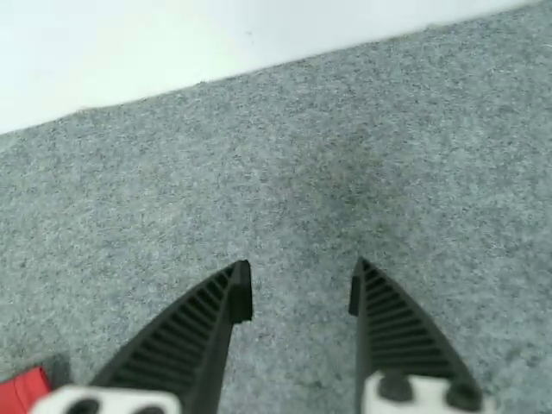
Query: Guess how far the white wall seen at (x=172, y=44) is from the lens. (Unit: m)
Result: Approx. 0.31 m.
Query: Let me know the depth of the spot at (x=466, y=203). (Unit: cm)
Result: Approx. 30 cm.
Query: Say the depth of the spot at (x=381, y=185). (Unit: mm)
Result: Approx. 305 mm.
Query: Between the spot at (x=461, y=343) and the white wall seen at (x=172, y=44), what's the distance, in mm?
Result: Approx. 305 mm.
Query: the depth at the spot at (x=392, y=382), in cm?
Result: Approx. 8 cm.
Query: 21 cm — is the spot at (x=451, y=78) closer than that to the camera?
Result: No.
